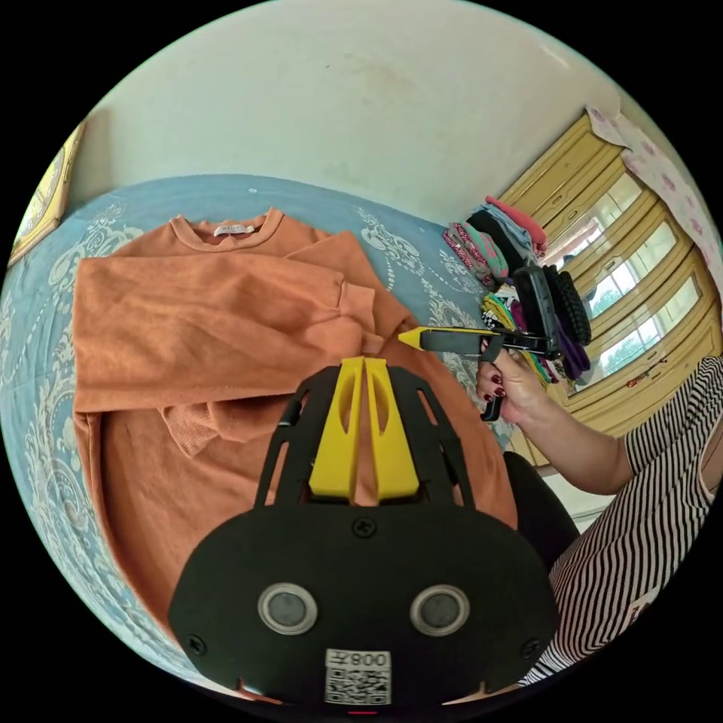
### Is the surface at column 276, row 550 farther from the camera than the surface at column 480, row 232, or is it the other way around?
The surface at column 480, row 232, by depth.

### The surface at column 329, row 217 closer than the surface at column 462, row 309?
yes

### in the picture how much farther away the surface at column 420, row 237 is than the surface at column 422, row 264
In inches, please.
Approximately 7.9 in.

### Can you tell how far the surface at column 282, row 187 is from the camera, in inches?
Looks like 23.9 in.

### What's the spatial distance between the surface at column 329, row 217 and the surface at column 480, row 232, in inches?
About 41.5 in, straight-line.

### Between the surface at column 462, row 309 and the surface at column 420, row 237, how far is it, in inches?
It's about 21.3 in.

